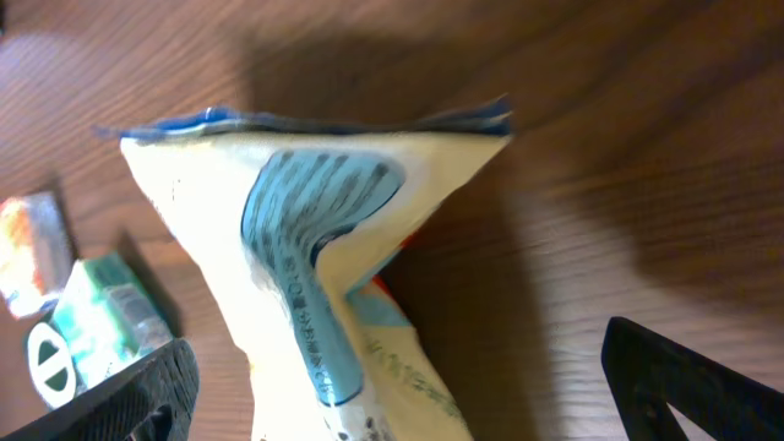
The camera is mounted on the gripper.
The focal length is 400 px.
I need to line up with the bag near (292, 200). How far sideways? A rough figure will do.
2 centimeters to the left
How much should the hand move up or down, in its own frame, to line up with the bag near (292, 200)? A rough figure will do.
4 centimeters up
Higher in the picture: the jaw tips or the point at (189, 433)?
the jaw tips
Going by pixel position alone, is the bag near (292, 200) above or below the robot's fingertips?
above
